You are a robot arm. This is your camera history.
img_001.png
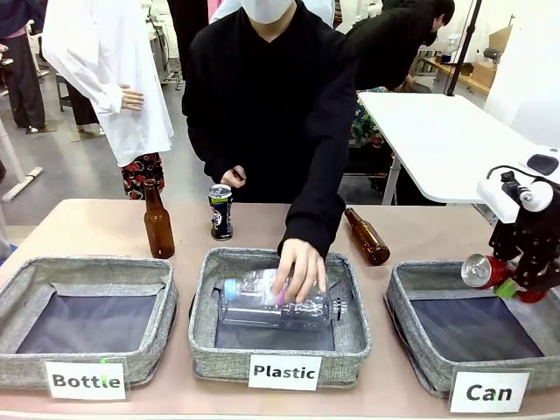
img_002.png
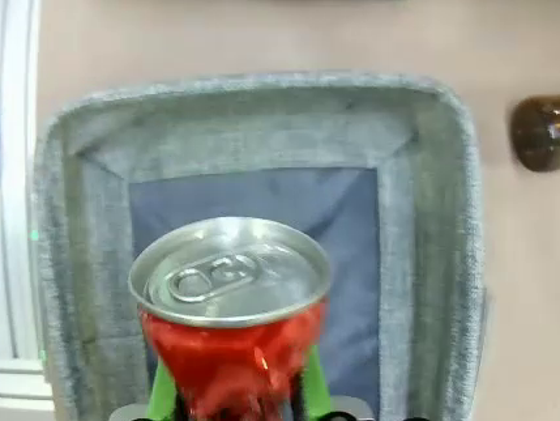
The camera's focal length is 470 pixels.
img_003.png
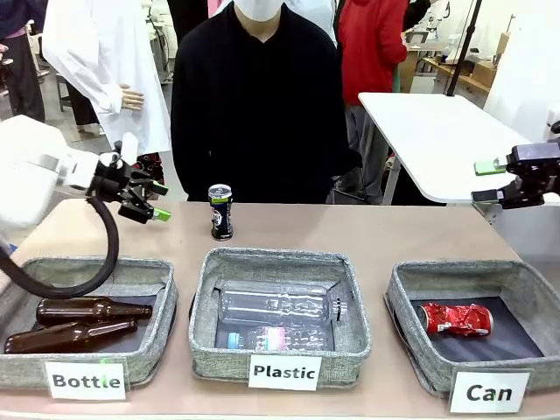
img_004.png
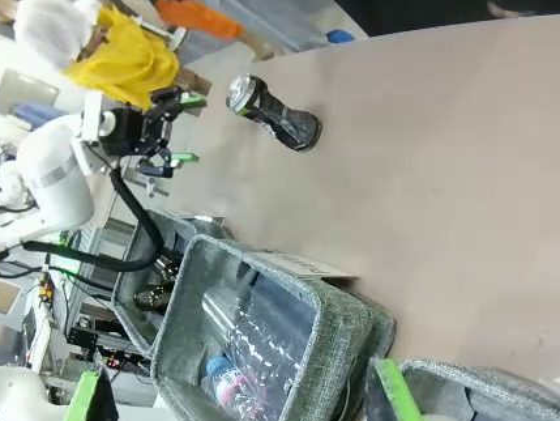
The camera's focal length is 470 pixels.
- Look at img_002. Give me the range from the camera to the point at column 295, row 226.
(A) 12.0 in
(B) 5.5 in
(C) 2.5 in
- (A) 12.0 in
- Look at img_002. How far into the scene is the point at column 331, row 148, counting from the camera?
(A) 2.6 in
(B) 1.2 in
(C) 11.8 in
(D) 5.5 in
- (C) 11.8 in
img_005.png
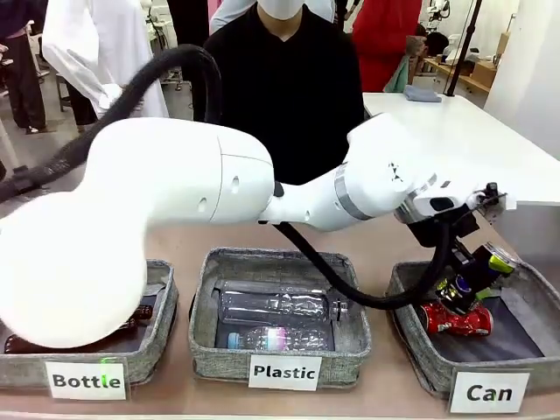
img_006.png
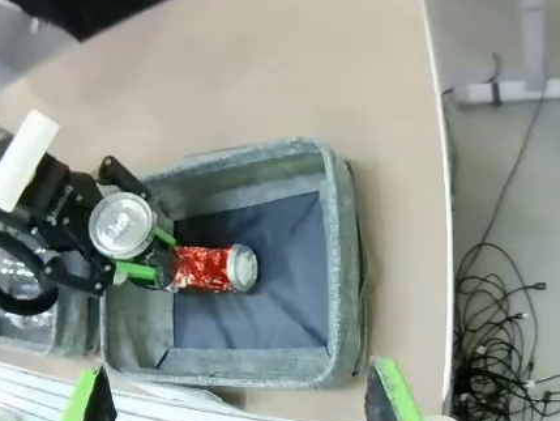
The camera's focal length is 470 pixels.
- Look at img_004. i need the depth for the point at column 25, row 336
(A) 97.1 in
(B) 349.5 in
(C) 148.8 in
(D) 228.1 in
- (A) 97.1 in
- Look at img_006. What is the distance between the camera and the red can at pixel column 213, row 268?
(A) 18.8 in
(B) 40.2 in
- (A) 18.8 in
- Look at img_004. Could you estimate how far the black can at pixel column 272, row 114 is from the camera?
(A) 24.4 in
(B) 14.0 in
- (A) 24.4 in
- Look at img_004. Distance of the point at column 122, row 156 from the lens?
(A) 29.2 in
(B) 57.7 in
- (A) 29.2 in
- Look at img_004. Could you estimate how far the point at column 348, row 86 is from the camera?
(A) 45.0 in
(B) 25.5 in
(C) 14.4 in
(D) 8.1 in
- (B) 25.5 in
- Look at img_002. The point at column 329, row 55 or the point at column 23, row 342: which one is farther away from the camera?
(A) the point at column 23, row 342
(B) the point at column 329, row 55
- (A) the point at column 23, row 342
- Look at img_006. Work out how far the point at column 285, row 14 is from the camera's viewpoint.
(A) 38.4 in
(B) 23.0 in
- (B) 23.0 in
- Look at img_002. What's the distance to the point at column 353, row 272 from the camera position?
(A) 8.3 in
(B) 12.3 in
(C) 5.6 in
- (B) 12.3 in
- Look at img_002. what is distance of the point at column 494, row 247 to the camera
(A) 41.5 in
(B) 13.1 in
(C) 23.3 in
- (B) 13.1 in
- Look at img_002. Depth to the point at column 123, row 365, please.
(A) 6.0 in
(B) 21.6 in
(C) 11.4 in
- (C) 11.4 in
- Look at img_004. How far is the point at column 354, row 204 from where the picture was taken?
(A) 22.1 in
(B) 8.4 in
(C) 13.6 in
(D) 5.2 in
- (A) 22.1 in
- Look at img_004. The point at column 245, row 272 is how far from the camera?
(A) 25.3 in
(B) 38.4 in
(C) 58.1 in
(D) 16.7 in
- (A) 25.3 in
